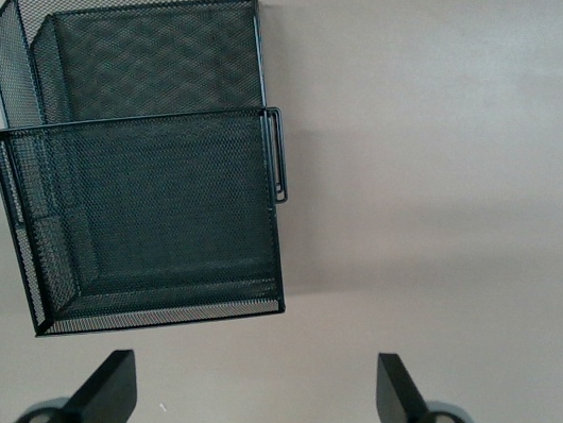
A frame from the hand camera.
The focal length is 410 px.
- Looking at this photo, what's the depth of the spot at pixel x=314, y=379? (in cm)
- It's roughly 59.2 cm from the lens.
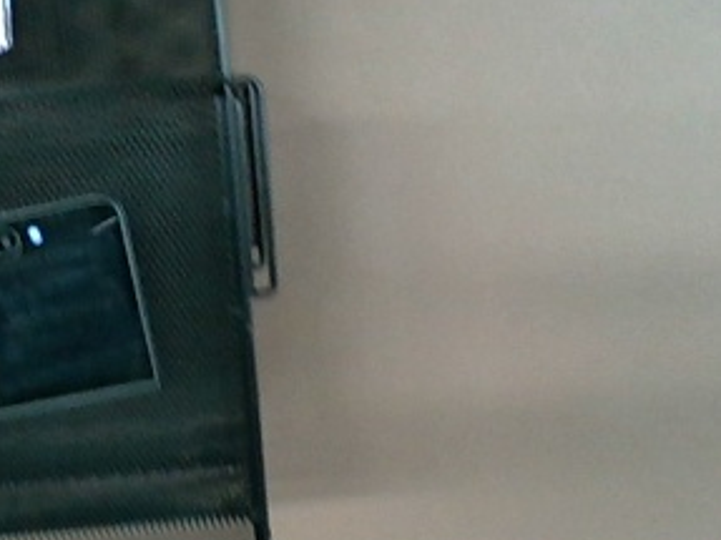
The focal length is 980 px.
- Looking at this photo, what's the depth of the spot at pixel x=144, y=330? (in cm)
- It's roughly 39.4 cm from the lens.
